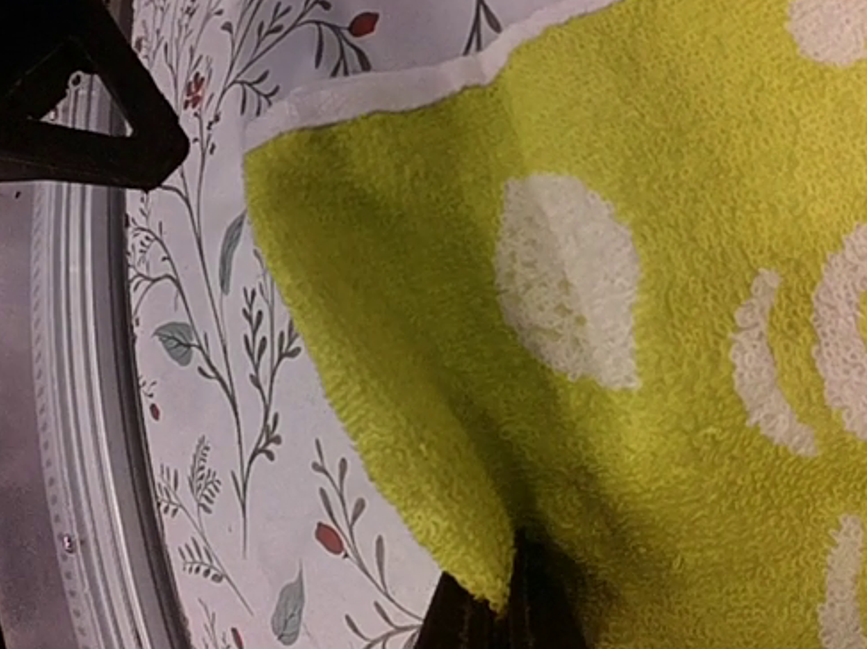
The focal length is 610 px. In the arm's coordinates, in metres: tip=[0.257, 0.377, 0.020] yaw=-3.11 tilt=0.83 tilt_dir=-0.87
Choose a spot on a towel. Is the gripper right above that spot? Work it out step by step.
Towel: pixel (670, 287)
Spot straight below the gripper: (501, 566)
Error right in the image ≈ 0.031 m
Error up in the image ≈ 0.045 m
Image right, in the arm's axes = (cos(yaw), sin(yaw)) = (cos(-3.11), sin(-3.11)) = (-1.000, -0.032)
Image up, in the arm's axes = (-sin(yaw), cos(yaw)) = (0.032, -1.000)
Move = error right · image right + error up · image up = 0.031 · (-1.000, -0.032) + 0.045 · (0.032, -1.000) = (-0.030, -0.046) m
New position = tip + move = (0.257, 0.377) + (-0.030, -0.046) = (0.227, 0.331) m
Distance to move = √((-0.030)² + (-0.046)²) = 0.055 m
Lined up (within 0.02 m)? 0.055 ≥ 0.02, so no
